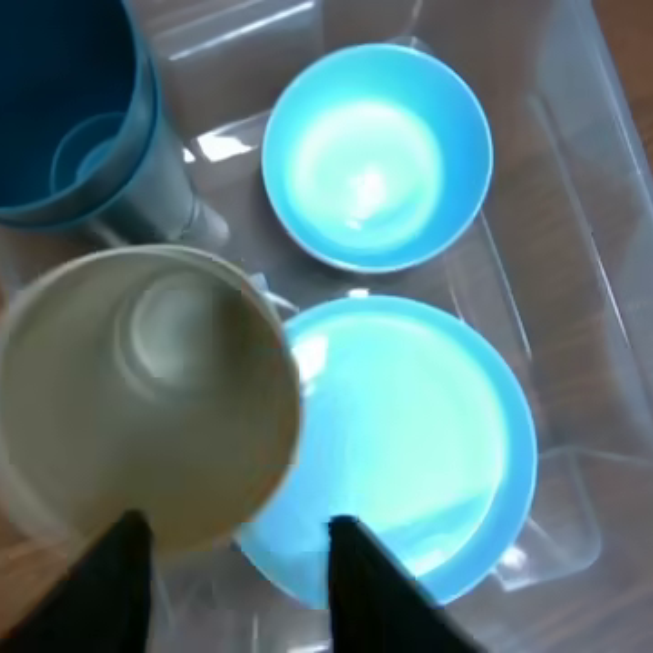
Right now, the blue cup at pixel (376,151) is 28.3 centimetres from the gripper tips.
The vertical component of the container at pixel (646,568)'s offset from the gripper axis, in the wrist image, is 22.9 centimetres down.
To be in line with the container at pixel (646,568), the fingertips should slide 25.7 centimetres to the right.
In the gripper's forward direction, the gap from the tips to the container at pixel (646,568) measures 19.6 centimetres.
